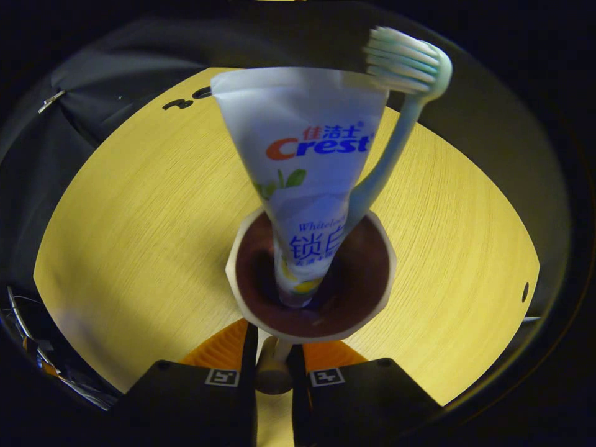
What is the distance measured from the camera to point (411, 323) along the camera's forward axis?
16.4 cm

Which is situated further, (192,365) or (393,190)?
(393,190)

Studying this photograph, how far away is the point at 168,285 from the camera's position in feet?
0.551

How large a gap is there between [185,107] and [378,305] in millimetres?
431

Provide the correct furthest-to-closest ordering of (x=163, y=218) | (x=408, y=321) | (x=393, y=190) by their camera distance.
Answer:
(x=393, y=190) → (x=163, y=218) → (x=408, y=321)

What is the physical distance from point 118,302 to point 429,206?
412 millimetres

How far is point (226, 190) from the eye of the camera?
0.210 metres

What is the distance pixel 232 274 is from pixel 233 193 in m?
0.145

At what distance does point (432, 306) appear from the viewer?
17.0cm

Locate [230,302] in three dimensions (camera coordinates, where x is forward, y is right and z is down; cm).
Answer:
(16.8, -6.3, 8.6)

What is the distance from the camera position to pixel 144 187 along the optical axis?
20.9cm

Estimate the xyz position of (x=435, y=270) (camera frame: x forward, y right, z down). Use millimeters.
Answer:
(185, 161, 58)

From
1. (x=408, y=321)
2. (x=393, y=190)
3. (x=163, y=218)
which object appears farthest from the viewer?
(x=393, y=190)

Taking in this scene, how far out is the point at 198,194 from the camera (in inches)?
8.18

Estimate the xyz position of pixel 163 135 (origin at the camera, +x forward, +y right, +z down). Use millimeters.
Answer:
(246, -216, -172)

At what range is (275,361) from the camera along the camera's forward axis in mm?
83

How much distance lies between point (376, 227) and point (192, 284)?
0.175 meters

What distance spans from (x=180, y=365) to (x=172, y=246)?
0.524 ft

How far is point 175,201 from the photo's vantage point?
20.3 cm

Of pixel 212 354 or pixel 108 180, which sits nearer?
pixel 212 354

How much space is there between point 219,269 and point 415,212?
0.751 ft

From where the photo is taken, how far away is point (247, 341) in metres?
0.094

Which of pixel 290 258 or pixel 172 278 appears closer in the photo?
pixel 290 258
